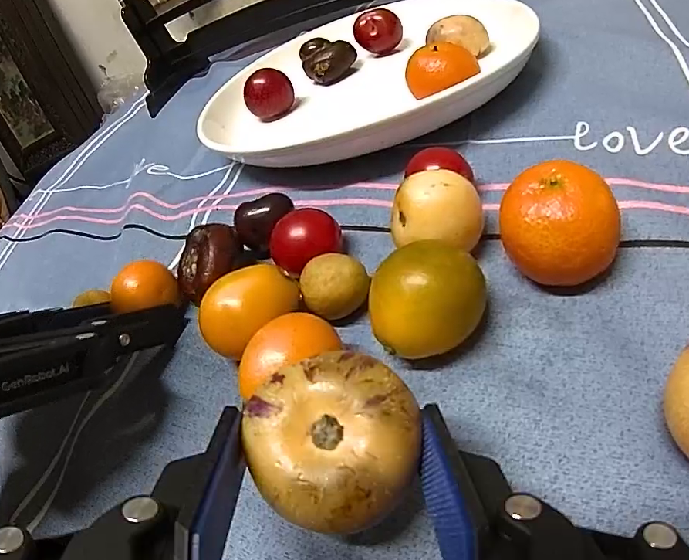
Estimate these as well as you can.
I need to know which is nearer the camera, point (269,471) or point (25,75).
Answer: point (269,471)
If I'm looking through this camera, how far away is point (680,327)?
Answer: 5.0 inches
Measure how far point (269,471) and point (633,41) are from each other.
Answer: 12.9 inches
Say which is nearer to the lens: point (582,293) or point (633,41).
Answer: point (582,293)
